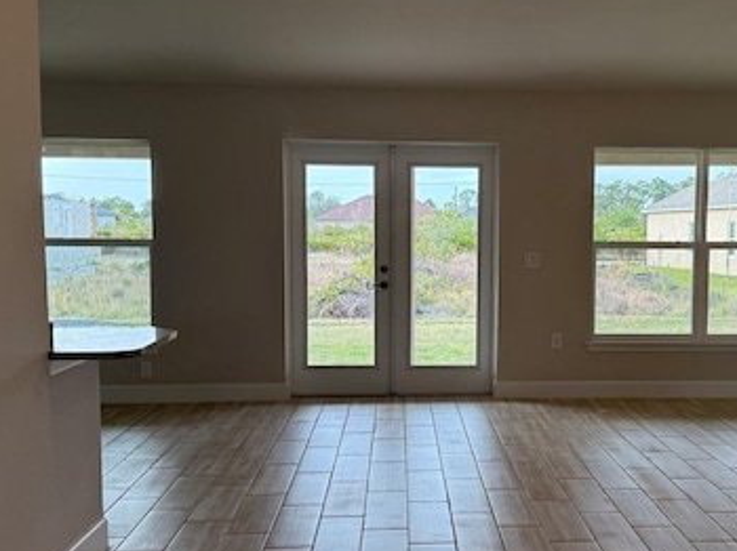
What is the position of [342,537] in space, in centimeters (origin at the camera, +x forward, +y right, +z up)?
(304, -10, -107)

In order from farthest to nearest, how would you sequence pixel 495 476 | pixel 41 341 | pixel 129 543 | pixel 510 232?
1. pixel 510 232
2. pixel 495 476
3. pixel 129 543
4. pixel 41 341

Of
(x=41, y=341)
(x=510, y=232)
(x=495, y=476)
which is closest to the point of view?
(x=41, y=341)

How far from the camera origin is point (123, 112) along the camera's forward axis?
5722 mm

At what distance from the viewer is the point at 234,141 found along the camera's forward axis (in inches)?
225

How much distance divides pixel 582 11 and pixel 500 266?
1.97 m

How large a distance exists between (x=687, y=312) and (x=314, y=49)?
3.42m

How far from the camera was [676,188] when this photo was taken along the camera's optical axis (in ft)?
18.6

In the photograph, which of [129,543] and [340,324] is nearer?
[129,543]

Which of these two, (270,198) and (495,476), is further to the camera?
(270,198)

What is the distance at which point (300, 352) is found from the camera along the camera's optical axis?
19.5 feet

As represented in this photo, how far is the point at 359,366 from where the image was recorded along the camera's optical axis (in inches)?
233

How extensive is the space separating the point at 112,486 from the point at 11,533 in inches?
60.4

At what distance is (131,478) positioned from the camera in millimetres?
3962

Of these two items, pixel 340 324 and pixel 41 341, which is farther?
pixel 340 324

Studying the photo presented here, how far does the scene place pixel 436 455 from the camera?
418 centimetres

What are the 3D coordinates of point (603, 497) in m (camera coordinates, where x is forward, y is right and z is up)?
(3.39, 1.12, -1.06)

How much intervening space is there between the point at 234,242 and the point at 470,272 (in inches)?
70.8

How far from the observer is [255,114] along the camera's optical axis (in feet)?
18.7

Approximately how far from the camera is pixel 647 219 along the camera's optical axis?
18.6 ft

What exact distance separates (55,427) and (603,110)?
175 inches

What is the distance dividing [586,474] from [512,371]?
196 centimetres

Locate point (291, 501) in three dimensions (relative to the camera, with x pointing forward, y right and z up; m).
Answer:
(3.51, -0.35, -1.06)
